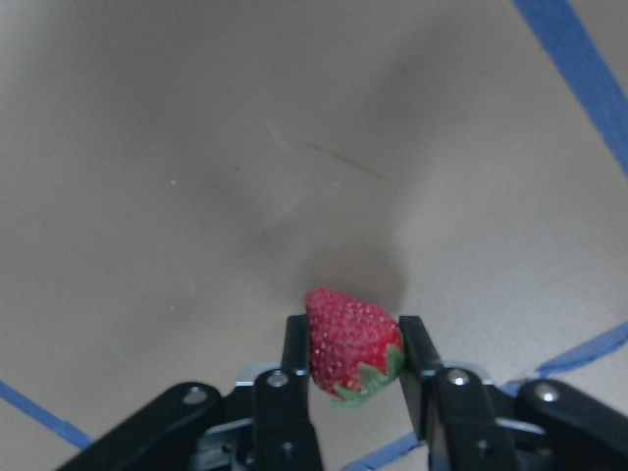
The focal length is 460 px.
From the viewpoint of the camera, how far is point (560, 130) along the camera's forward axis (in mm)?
123

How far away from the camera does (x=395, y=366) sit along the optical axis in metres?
0.130

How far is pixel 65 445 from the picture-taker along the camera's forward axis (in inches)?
8.08

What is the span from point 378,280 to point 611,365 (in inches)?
3.58

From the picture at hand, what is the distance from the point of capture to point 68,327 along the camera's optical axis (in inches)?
6.70

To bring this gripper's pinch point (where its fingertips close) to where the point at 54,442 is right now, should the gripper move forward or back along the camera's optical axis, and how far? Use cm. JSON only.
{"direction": "forward", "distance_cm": 4.6}

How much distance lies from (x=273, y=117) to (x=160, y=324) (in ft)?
0.289

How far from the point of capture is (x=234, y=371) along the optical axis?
0.175 m

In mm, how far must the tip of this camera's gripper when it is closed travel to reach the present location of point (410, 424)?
50

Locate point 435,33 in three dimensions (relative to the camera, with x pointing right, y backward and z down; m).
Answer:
(0.028, -0.114, -0.050)

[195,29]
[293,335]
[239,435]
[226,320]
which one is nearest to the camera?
[239,435]

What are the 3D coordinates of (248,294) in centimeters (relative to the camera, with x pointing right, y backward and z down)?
(-2.5, -15.7, 2.1)

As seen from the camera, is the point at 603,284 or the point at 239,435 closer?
the point at 239,435

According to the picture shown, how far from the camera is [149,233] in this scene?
5.81 inches

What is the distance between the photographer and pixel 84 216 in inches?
5.76

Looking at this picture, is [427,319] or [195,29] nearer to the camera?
[195,29]

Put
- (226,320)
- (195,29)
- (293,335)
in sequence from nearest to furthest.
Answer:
(195,29)
(293,335)
(226,320)

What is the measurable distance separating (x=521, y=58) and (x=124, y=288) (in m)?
0.142

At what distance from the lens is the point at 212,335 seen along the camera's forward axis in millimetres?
167

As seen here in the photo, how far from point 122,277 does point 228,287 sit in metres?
0.037

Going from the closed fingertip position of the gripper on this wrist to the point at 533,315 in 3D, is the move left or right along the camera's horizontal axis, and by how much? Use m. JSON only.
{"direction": "right", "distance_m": 0.059}

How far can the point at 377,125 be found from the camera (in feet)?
0.412

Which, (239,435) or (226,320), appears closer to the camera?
(239,435)

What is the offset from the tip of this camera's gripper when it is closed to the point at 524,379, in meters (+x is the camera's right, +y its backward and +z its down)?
(0.062, -0.008, 0.014)

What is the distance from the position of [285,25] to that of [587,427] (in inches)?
4.47

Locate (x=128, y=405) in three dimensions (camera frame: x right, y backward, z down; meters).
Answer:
(-0.080, -0.189, 0.071)
